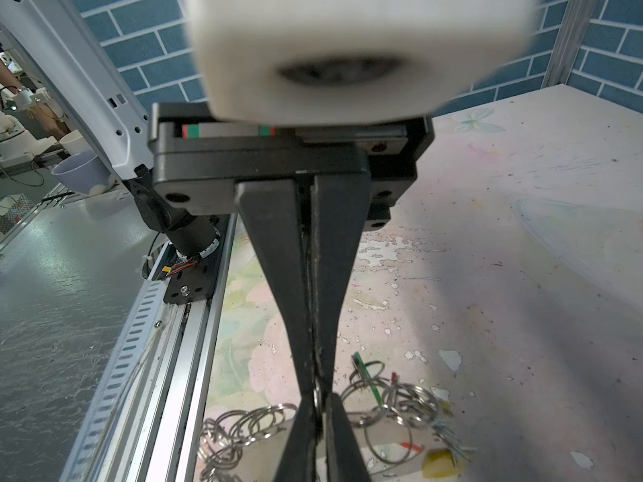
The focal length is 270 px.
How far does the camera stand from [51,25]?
241 millimetres

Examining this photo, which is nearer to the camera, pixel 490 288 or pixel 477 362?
pixel 477 362

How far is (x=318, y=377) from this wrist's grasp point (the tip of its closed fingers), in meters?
0.011

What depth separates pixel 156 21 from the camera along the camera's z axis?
517mm

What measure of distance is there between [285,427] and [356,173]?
0.225m

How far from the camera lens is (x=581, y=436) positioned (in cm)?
20.3

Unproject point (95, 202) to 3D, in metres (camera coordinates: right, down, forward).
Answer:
(-0.542, -0.086, 0.645)

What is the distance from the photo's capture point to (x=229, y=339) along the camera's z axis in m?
0.320

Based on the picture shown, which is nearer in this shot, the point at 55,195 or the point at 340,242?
the point at 340,242

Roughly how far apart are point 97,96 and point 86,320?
11.53 inches

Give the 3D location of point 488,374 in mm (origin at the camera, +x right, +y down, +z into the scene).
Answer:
(149, 113, 243)

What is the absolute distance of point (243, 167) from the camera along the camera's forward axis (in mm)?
76

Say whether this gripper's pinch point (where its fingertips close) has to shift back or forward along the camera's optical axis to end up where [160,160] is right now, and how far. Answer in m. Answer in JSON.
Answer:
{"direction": "back", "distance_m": 0.018}

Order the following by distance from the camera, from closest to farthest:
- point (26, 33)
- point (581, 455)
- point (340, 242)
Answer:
point (340, 242) → point (581, 455) → point (26, 33)

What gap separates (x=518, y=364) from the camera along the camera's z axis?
24.5 centimetres

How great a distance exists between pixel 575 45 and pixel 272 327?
79.9 centimetres

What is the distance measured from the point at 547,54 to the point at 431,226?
0.550 meters

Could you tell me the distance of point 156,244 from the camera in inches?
18.73

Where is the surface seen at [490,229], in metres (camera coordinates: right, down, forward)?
(0.220, -0.013, 0.360)

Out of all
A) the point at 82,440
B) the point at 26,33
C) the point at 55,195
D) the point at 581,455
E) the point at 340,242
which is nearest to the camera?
the point at 340,242

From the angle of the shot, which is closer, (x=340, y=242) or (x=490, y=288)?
(x=340, y=242)

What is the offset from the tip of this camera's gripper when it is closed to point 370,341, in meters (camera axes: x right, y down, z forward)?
(0.054, 0.046, 0.192)

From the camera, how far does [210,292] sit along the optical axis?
0.371 metres

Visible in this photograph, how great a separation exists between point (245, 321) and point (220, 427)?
0.108 metres

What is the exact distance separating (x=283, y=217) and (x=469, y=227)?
0.358 m

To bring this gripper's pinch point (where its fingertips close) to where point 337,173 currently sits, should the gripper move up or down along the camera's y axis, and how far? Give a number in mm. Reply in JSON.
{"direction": "up", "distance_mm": 72}

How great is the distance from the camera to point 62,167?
66.0 centimetres
